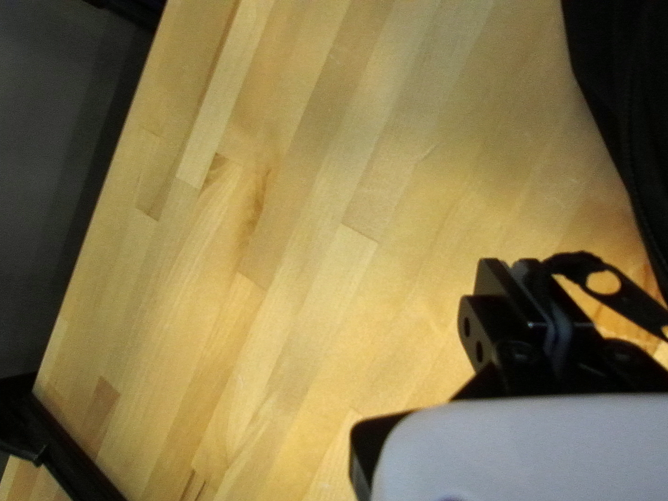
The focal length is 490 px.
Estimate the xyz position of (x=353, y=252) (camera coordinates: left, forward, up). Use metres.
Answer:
(-0.012, 0.292, -0.001)

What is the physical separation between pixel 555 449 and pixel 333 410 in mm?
233

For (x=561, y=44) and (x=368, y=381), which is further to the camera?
(x=368, y=381)

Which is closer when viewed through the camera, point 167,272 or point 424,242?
point 424,242

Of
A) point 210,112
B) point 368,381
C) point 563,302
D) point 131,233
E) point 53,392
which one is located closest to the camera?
point 563,302

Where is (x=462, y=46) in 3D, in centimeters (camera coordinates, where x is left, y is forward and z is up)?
(-6.9, 26.8, 10.9)

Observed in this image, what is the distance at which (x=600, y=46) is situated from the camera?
0.224 m

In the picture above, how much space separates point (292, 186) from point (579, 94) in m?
0.166

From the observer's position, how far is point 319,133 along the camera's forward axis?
1.006 feet

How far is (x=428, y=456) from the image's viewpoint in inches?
2.88

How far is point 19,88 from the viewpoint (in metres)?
0.460

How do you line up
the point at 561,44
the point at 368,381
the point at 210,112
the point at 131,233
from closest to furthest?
the point at 561,44 → the point at 368,381 → the point at 210,112 → the point at 131,233

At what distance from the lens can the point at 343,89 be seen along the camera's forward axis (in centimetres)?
30.0

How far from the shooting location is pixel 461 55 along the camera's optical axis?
0.268 metres

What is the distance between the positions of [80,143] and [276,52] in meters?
0.312

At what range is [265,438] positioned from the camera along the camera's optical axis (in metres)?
0.316

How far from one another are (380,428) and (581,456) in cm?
4.1

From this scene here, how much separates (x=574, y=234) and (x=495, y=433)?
19.0 centimetres

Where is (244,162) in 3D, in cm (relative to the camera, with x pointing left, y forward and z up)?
(6.1, 33.3, 6.0)

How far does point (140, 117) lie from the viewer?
1.253ft

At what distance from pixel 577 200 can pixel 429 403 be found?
5.07 inches

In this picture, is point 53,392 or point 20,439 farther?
point 53,392

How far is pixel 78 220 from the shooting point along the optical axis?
56.0 centimetres
